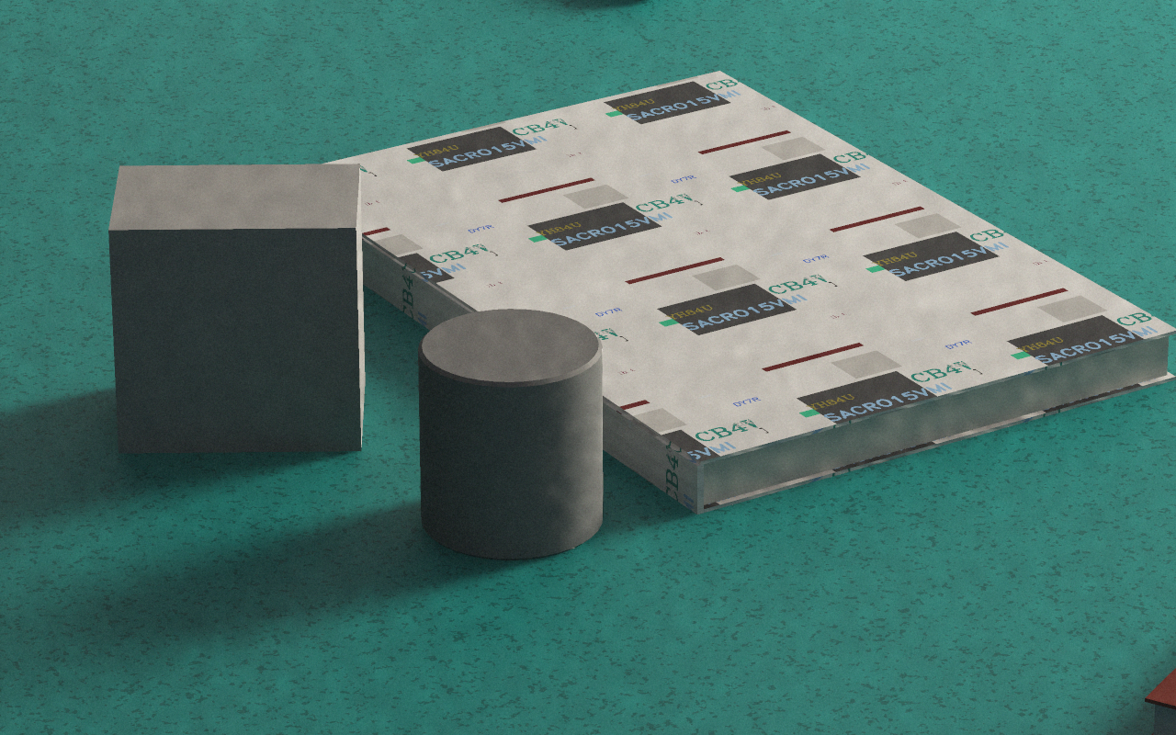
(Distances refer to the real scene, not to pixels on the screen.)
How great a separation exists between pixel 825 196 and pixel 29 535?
0.926 feet

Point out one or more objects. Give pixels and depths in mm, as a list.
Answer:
- block [238,308]: 1362 mm

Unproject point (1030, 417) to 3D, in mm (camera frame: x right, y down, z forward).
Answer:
(118, 13, 1395)

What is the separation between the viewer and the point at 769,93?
161.1 centimetres

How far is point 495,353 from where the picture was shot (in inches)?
51.81

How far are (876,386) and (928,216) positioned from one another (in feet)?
0.382

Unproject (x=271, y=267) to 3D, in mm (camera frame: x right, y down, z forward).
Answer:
(-82, -26, 1357)

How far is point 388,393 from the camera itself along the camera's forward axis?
4.634ft

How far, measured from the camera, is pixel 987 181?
1546 millimetres

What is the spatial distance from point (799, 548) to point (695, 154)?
228 millimetres

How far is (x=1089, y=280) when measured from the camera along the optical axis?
1443mm

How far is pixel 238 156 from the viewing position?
1.566 meters

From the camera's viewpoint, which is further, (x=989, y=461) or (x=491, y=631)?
(x=989, y=461)

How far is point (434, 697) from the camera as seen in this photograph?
4.117ft

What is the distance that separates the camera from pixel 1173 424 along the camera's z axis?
1.393m

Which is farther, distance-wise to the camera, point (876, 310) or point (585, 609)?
point (876, 310)

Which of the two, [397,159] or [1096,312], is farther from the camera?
[397,159]

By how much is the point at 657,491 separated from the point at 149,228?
0.149 meters
